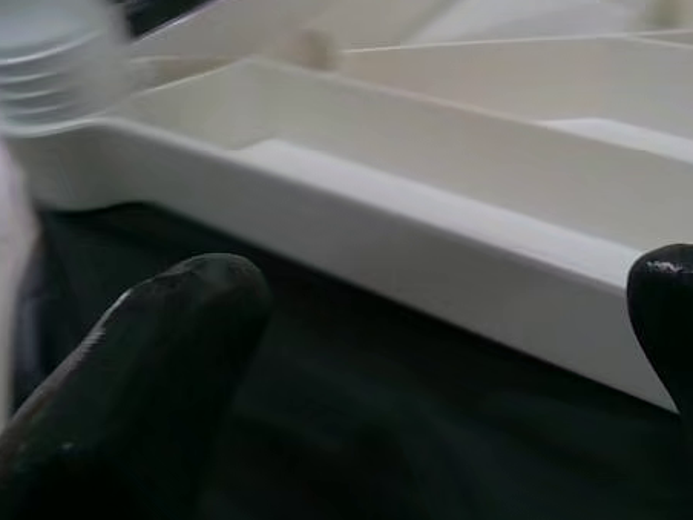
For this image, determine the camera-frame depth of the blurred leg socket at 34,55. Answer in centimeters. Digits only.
18.2
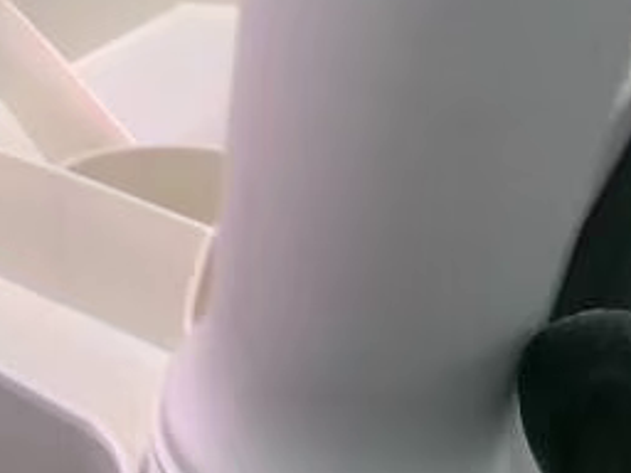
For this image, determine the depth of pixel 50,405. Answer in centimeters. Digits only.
12.1
